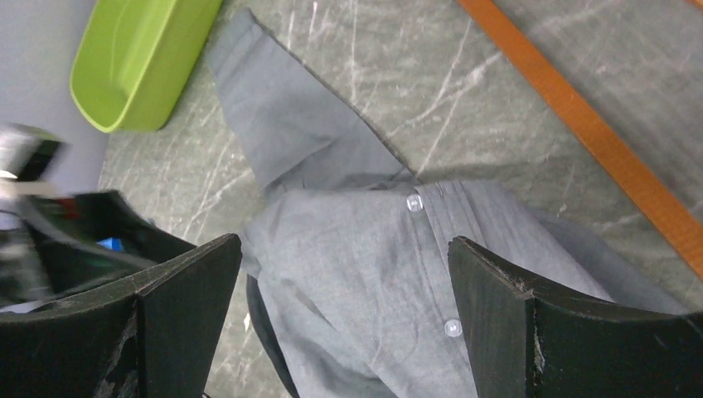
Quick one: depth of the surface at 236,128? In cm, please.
52.4 centimeters
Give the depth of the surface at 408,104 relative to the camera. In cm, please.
38.3 centimeters
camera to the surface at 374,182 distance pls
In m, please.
0.387 meters
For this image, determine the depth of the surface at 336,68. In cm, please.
44.2 centimeters
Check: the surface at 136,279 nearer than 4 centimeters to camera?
no
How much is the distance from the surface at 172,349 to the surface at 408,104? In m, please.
0.336 meters
